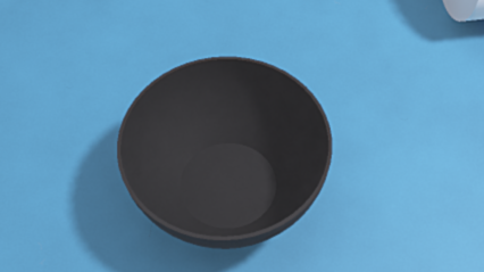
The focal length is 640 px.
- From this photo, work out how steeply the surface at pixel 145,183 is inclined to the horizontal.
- 58°
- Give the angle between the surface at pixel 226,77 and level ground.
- 74°
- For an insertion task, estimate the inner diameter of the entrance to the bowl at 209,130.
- 0.09 m
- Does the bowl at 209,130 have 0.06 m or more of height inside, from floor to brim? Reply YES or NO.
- NO
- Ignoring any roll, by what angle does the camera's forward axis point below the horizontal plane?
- 57°
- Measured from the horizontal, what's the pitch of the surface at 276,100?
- 66°
